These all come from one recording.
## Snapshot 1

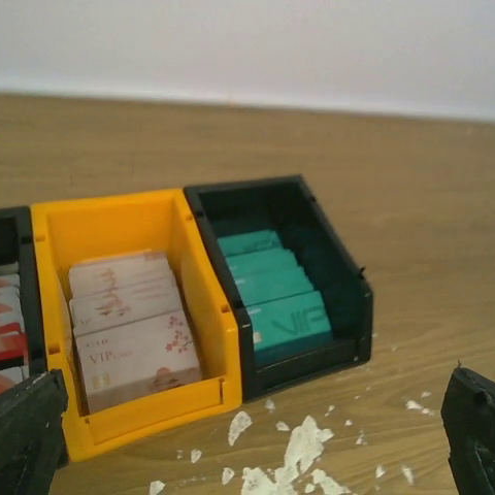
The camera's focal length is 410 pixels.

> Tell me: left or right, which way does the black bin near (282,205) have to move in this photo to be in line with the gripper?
left
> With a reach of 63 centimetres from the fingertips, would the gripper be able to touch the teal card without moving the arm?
yes
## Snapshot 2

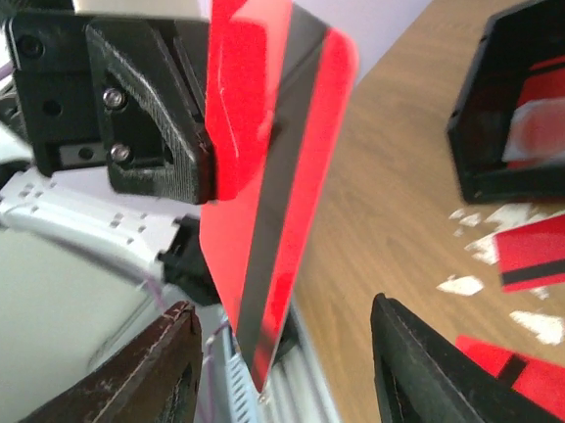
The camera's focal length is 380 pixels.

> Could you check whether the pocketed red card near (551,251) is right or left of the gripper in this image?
right
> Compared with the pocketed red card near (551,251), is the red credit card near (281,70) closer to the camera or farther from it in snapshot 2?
closer
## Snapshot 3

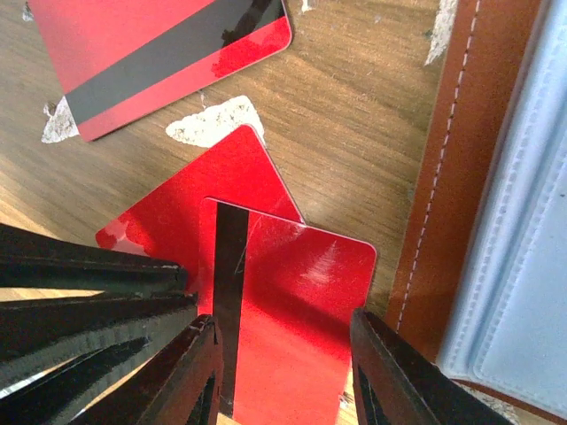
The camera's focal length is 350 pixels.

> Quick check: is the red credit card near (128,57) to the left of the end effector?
yes
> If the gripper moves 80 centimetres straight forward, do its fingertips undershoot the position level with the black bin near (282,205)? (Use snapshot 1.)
no
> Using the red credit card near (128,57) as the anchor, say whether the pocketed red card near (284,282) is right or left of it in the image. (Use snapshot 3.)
right
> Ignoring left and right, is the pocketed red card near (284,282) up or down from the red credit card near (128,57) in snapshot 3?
down
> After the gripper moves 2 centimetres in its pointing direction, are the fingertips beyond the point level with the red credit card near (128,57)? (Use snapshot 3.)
no
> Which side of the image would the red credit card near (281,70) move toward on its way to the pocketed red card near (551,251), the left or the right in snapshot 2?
right
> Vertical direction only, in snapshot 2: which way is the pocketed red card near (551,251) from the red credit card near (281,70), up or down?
down
